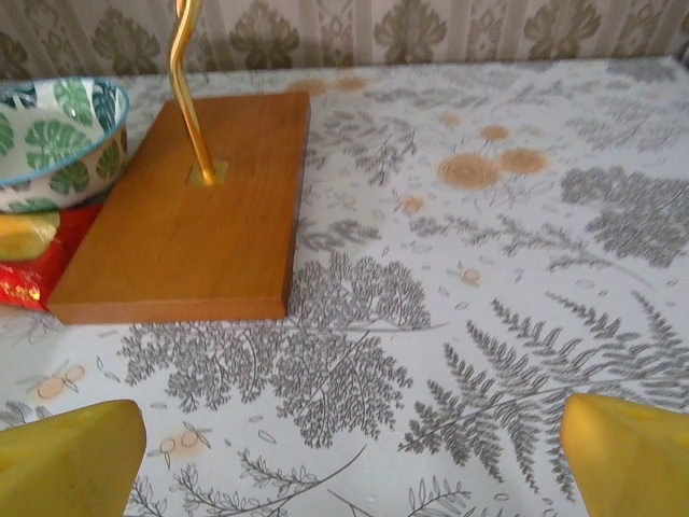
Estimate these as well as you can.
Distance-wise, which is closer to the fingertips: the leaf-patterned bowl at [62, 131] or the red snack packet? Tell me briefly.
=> The nearer one: the red snack packet.
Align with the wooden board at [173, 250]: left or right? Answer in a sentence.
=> Pretty sure it's left.
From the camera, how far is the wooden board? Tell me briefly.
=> 22.9 cm from the camera.
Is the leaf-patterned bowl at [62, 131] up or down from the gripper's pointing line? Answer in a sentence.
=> Move up.
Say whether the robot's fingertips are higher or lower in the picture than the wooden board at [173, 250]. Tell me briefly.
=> The robot's fingertips are lower in the picture.
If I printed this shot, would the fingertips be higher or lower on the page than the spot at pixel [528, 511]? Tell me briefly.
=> The fingertips are higher in the shot.
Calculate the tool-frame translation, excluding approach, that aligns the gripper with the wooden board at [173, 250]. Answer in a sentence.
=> The gripper should go 9.5 cm left and 2.1 cm down.
